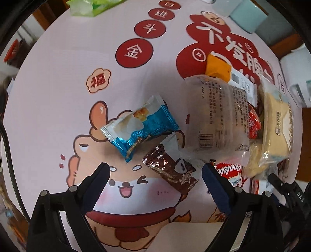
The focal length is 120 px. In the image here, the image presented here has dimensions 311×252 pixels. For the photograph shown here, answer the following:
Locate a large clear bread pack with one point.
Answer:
[217, 114]

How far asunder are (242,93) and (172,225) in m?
0.215

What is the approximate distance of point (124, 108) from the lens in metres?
0.143

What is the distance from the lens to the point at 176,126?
0.141 metres

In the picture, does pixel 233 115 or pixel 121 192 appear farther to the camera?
pixel 121 192

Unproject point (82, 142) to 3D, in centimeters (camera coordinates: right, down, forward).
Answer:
(-9.4, 1.5, 13.5)

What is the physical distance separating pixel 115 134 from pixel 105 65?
0.332ft

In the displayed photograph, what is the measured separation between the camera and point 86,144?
0.445 feet

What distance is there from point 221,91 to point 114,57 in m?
0.149

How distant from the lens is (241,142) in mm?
113

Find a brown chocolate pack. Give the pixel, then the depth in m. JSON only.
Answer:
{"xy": [170, 170], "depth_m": 0.135}

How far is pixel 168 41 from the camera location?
152 millimetres

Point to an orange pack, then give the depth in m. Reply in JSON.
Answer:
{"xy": [217, 69], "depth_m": 0.146}

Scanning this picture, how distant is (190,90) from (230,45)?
0.613 feet

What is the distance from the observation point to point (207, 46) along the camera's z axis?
0.162 meters

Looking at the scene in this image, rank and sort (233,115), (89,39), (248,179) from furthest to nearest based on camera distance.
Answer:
(248,179), (89,39), (233,115)

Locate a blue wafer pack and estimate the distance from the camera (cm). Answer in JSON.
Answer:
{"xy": [140, 128], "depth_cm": 12.4}

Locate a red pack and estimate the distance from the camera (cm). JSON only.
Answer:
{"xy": [229, 172], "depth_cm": 14.4}

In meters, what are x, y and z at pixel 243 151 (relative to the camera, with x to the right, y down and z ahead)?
(0.109, 0.024, 0.115)

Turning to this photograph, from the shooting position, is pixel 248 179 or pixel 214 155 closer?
pixel 214 155

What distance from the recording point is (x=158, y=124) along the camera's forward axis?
0.424ft

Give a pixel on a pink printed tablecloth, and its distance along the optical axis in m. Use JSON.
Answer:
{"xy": [58, 82], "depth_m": 0.130}

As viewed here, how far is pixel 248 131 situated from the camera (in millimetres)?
113
